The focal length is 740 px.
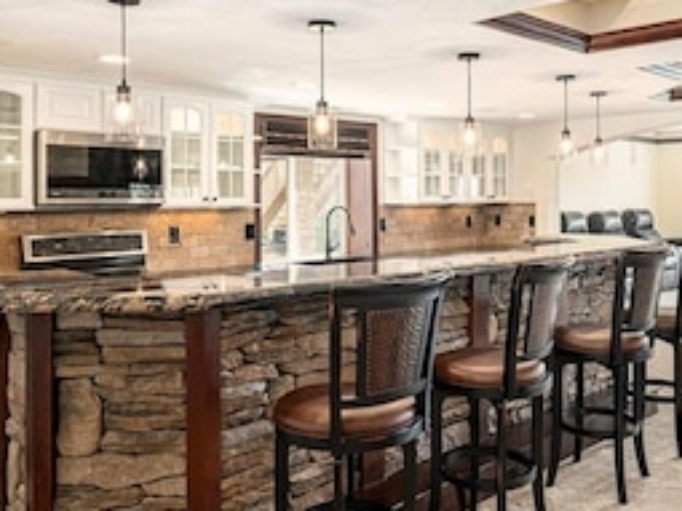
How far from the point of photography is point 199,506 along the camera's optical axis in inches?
109

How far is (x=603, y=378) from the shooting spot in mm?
4795

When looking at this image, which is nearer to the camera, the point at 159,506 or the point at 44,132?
the point at 159,506

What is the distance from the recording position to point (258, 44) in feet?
12.5

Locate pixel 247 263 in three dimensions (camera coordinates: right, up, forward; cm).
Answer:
(-70, -4, 602)

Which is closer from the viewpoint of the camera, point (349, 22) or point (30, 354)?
point (30, 354)

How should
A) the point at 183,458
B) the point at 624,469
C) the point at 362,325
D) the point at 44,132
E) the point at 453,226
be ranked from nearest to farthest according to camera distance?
the point at 362,325, the point at 183,458, the point at 624,469, the point at 44,132, the point at 453,226

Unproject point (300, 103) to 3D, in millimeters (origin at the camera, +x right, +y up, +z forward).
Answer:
(-292, 1260, 5993)

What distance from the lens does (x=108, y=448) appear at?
2.82 meters

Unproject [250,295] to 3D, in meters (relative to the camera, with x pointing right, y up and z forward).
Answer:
(-0.29, -0.12, 2.56)

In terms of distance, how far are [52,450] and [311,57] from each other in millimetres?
2405

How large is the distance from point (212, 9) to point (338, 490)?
2.00 meters

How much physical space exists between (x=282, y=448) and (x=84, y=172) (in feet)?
9.75

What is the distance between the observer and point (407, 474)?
2.43 meters

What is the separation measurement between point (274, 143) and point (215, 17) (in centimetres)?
279

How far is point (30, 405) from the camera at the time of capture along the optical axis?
2800mm

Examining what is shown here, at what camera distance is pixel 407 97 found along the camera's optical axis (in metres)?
5.78

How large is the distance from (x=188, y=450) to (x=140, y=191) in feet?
8.97

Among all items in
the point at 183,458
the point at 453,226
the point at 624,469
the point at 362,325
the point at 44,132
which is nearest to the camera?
the point at 362,325

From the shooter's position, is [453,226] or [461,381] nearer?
[461,381]

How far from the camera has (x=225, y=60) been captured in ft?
14.0

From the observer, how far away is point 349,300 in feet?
7.45

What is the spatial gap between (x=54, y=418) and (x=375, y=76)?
9.54ft
